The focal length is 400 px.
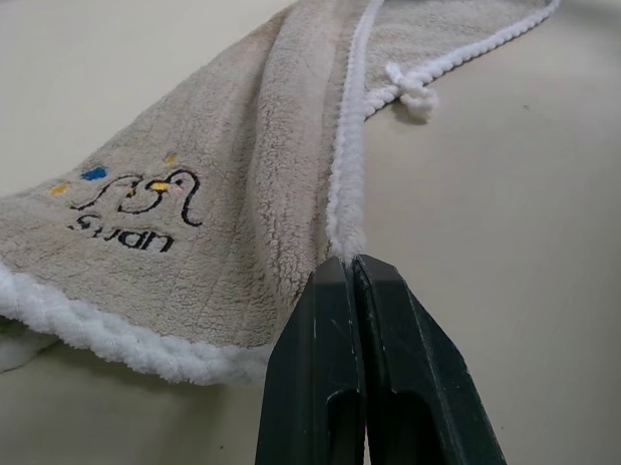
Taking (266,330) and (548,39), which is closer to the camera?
(266,330)

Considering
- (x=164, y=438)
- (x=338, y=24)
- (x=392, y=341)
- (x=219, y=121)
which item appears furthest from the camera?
(x=338, y=24)

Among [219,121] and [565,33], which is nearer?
[219,121]

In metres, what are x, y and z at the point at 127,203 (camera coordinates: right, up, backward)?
(-0.069, 0.011, -0.149)

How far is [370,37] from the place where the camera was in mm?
248

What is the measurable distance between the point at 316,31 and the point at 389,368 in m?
0.214

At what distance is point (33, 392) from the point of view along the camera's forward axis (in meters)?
0.111

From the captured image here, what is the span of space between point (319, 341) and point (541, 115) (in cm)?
20.6

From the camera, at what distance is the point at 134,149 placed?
0.584 ft

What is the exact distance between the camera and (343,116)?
16.5cm

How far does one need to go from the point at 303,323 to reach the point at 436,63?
0.218 metres

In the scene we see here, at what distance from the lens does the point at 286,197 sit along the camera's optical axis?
122 mm

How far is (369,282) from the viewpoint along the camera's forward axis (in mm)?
77

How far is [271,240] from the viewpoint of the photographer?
0.112 meters

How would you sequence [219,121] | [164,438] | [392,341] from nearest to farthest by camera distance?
[392,341] < [164,438] < [219,121]

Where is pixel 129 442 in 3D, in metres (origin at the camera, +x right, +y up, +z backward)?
(-0.048, -0.056, -0.103)

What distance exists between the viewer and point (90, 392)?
0.110 meters

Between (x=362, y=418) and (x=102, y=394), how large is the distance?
0.084 m

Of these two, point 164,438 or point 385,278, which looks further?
point 164,438

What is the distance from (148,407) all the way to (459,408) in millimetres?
85

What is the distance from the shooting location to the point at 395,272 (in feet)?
0.268

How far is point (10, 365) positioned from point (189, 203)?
0.244 ft

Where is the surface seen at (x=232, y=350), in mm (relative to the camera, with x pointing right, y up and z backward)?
(-21, -32, -106)
